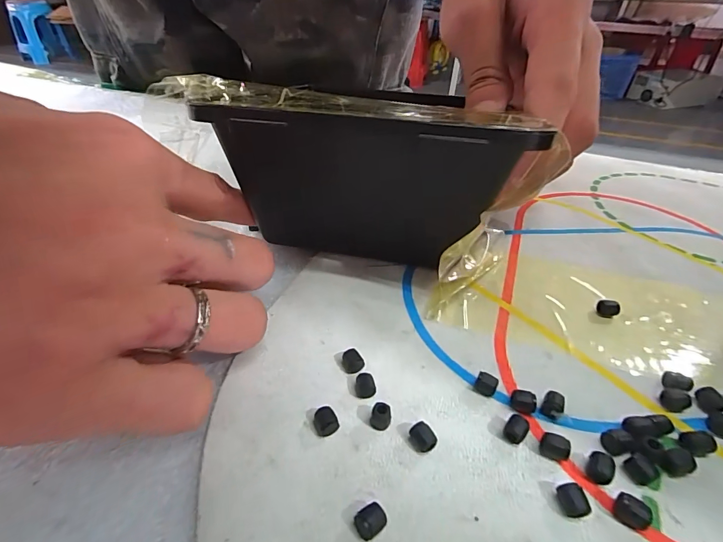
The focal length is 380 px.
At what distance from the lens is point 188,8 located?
31.8 centimetres

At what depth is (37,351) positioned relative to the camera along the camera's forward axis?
75mm

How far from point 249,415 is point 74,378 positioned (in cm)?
4.4

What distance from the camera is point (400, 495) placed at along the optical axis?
9.5cm

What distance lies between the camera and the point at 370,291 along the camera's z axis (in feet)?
0.497

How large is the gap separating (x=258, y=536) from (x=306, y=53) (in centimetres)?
37.6

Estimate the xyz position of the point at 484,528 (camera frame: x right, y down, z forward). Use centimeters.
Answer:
(2.7, 5.8, 9.2)

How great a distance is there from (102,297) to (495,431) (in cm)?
10.6

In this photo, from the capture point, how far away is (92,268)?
8.2cm

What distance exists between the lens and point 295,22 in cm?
34.5

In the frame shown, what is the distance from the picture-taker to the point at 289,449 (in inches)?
3.98

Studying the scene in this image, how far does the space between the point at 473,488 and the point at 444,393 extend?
0.087ft

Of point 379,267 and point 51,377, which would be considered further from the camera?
point 379,267

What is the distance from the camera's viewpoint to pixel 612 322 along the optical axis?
5.91 inches

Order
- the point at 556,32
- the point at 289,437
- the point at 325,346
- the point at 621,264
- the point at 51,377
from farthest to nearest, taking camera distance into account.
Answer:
the point at 621,264 > the point at 556,32 > the point at 325,346 > the point at 289,437 > the point at 51,377

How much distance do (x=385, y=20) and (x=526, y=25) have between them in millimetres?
247

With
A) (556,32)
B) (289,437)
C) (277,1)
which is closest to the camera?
(289,437)

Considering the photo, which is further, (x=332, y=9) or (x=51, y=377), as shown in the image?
(x=332, y=9)

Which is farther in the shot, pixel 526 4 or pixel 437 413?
pixel 526 4

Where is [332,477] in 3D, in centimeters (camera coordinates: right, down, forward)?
(-0.7, 5.1, 9.7)

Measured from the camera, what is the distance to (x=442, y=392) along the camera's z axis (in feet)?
0.393

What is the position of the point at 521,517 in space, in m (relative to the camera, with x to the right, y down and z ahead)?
(0.036, 0.057, 0.095)

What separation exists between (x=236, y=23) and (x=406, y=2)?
164 millimetres
